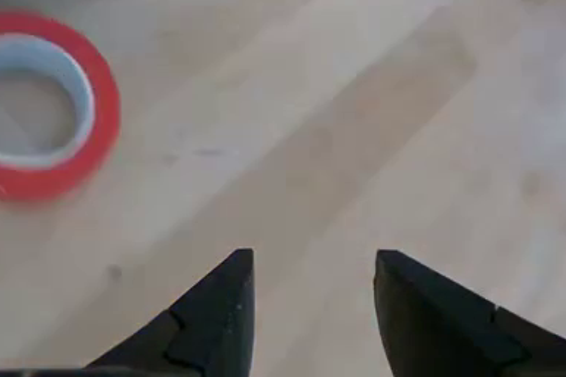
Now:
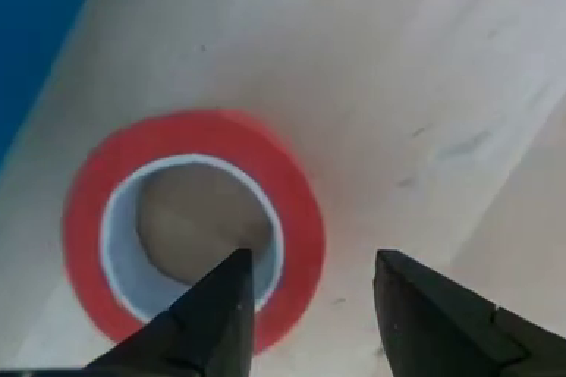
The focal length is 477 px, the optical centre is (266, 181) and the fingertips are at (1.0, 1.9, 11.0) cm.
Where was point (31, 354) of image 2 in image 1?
out of view
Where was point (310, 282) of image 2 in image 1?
[91, 166]
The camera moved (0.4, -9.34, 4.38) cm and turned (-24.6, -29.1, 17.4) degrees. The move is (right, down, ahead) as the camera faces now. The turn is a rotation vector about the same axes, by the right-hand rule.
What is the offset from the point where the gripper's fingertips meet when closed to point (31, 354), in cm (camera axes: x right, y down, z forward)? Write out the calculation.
Same point in image 1: out of view, so can't triangulate
Depth by eye ~ 13.9 cm
Right of the camera = (x - centre x) * depth / focal length = (31 - 266) * 13.9 / 477 = -6.8 cm
Down from the camera = (y - centre y) * depth / focal length = (354 - 181) * 13.9 / 477 = 5.0 cm
Offset = (right, down, depth) - fingertips = (-6.8, 5.0, 13.9) - (1.0, 1.9, 11.0) = (-7.8, 3.1, 2.9) cm
Would closing now pinch that exact spot? no
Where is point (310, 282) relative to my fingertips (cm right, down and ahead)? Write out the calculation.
Same point in image 1: (91, 166)
Lens distortion: small
With the camera's turn undone = (91, 166) rotated by (24.6, 29.1, -17.4) degrees = (307, -30)
Disparity in y = -30 - 282 = -312 px
Pixels from centre = -30 - 181 = -211 px
Depth = (focal length * move down - pixels from centre * move ahead) / disparity = (477 * (-9.34) - (-211) * 4.38) / (-312) = (-4455.18 - (-924.18)) / (-312) = -3531 / (-312) = 11.3 cm
Right of the camera = (x - centre x) * depth / focal length = (310 - 266) * 11.3 / 477 = 1.0 cm
Down from the camera = (y - centre y) * depth / focal length = (282 - 181) * 11.3 / 477 = 2.4 cm
Offset = (right, down, depth) - fingertips = (1.0, 2.4, 11.3) - (1.0, 1.9, 11.0) = (0.0, 0.5, 0.3) cm
Would closing now pinch that exact spot? yes
